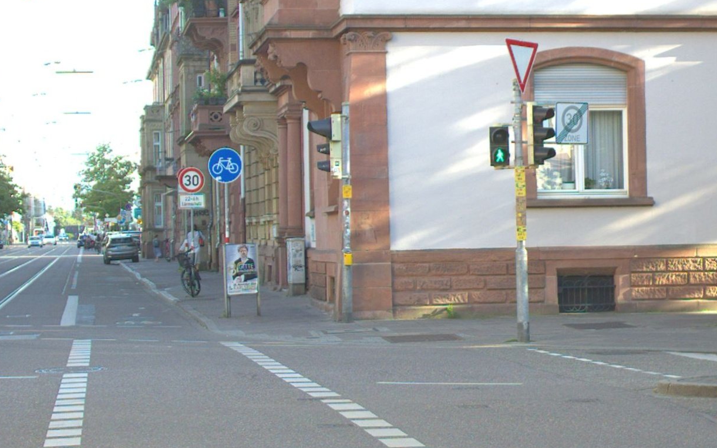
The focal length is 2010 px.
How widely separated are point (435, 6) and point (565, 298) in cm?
517

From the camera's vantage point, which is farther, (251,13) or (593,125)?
(251,13)

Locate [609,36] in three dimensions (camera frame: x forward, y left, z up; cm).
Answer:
(3292, -411, 306)

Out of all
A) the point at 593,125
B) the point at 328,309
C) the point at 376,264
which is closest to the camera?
the point at 593,125

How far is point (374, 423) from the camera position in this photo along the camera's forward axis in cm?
1526

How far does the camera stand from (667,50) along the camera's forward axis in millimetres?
33029

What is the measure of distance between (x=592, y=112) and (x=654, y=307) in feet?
19.1

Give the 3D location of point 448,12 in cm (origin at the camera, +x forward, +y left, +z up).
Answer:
(3261, -147, 340)

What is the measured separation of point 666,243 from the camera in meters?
33.1

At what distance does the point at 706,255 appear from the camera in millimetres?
33021

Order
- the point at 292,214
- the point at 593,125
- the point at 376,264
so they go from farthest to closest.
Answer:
the point at 292,214 → the point at 376,264 → the point at 593,125

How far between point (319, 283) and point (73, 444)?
29399 mm

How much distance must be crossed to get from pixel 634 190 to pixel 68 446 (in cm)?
2049

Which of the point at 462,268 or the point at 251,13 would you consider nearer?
the point at 462,268

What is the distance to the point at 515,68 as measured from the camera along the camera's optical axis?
32737 mm

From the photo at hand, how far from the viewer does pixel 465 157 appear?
32.6m

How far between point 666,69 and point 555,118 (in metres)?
6.41

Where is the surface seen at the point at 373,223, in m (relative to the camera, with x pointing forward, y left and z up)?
(32.29, -0.24, 0.01)

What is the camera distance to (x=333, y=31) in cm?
3382

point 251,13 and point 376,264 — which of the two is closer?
point 376,264

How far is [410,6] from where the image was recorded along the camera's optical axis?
32542 mm

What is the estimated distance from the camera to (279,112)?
47.5m

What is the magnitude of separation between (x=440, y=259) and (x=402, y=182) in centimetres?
138
